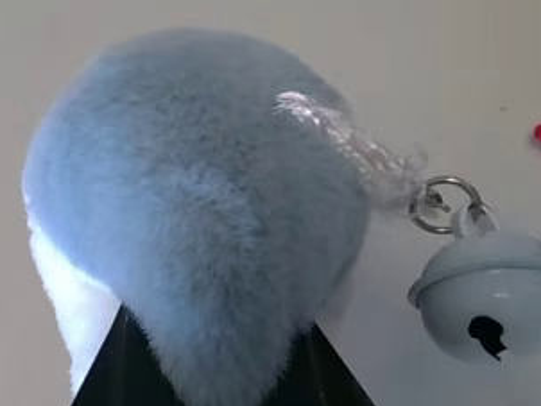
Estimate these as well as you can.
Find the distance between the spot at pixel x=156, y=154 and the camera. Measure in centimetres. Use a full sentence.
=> Looking through the camera, the spot at pixel x=156, y=154 is about 10.2 cm away.
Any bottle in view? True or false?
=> False
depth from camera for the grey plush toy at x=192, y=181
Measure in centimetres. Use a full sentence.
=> The camera is separated from the grey plush toy at x=192, y=181 by 10.0 cm.
